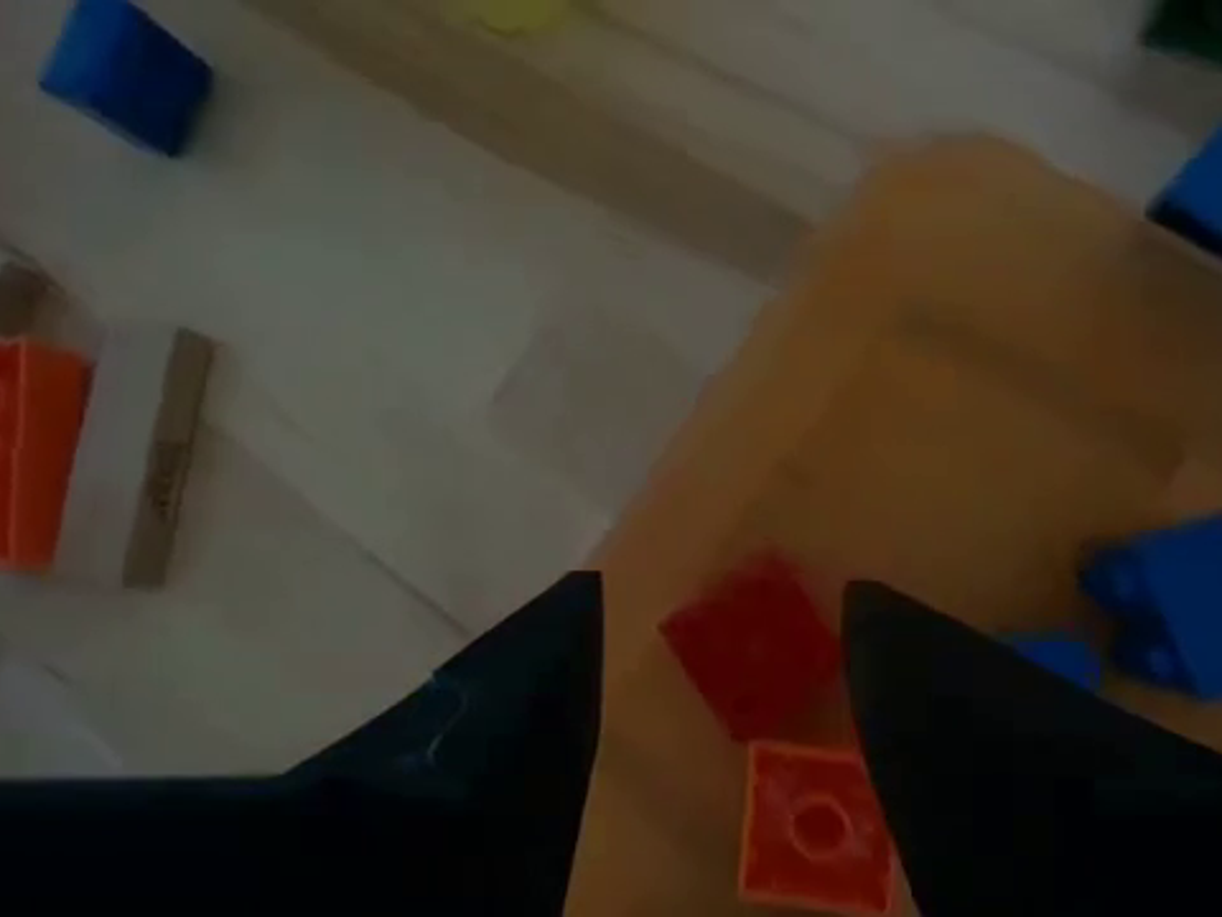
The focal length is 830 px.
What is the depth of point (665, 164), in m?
0.226
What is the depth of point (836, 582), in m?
0.202
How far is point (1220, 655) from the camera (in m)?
0.153
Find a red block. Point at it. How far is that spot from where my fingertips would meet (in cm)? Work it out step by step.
Where the fingertips would meet: at (733, 602), depth ≈ 10.9 cm
Red block: at (752, 635), depth ≈ 18.3 cm
Forward = object depth − fingertip depth = 18.3 − 10.9 = 7.4 cm
Right of the fingertips ≈ 1.1 cm
Down from the fingertips ≈ 2.0 cm
Distance = √(forward² + right² + down²) = √(7.4² + 1.1² + 2.0²) = 7.7 cm
